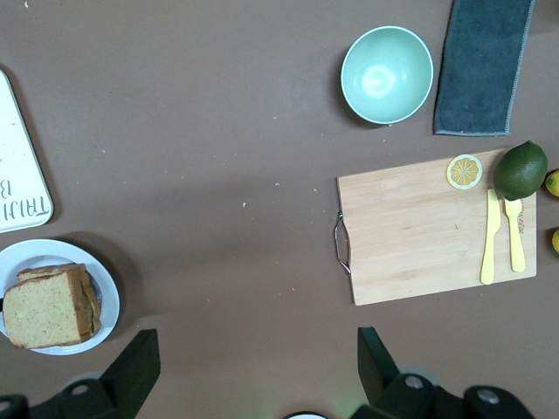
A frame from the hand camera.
[INFO] pixel (324, 271) range from camera: 608 mm
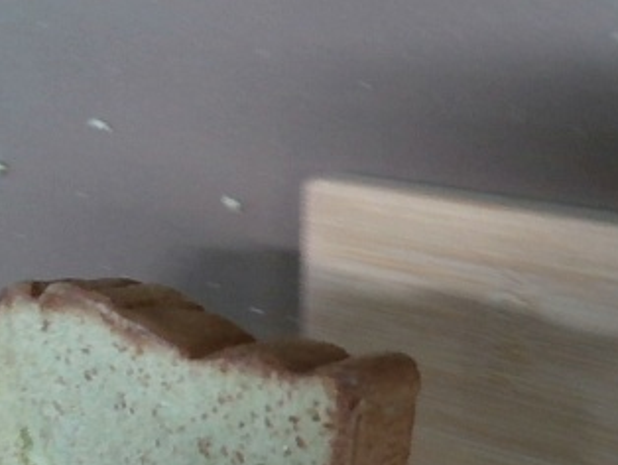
[INFO] pixel (77, 320) range from camera: 184 mm
